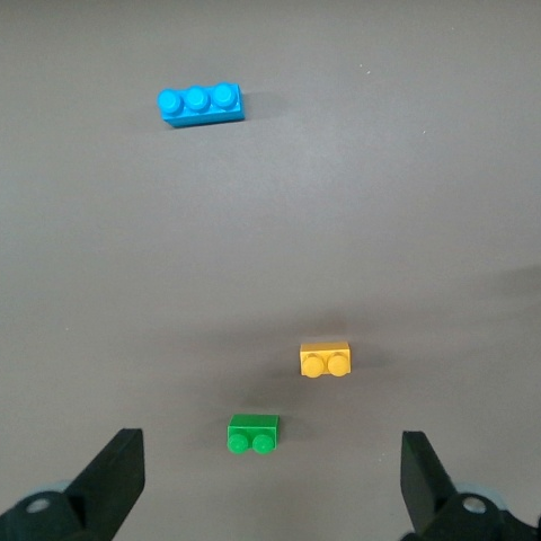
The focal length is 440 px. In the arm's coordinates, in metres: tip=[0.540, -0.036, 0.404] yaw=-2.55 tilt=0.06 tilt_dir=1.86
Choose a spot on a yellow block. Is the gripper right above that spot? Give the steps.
Yellow block: at (327, 357)
Spot straight below the gripper: (300, 277)
Gap right in the image ≈ 0.033 m
Gap up in the image ≈ -0.100 m
Image right, in the arm's axes = (cos(yaw), sin(yaw)) = (cos(-2.55), sin(-2.55)) = (-0.830, -0.558)
Image up, in the arm's axes = (-sin(yaw), cos(yaw)) = (0.558, -0.830)
Move = gap right · image right + gap up · image up = 0.033 · (-0.830, -0.558) + (-0.100) · (0.558, -0.830) = (-0.083, 0.065) m
New position = tip + move = (0.540, -0.036) + (-0.083, 0.065) = (0.457, 0.029) m
Distance to move = √((-0.083)² + 0.065²) = 0.105 m
Lined up (within 0.02 m)? 0.105 ≥ 0.02, so no
